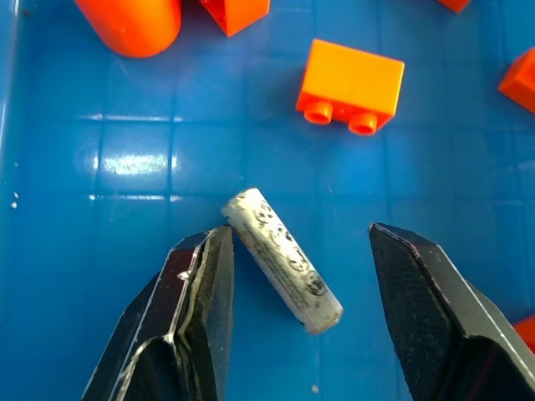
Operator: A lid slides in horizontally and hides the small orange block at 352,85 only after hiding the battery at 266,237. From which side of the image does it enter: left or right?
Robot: left
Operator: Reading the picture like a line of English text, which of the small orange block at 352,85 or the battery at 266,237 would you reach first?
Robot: the battery
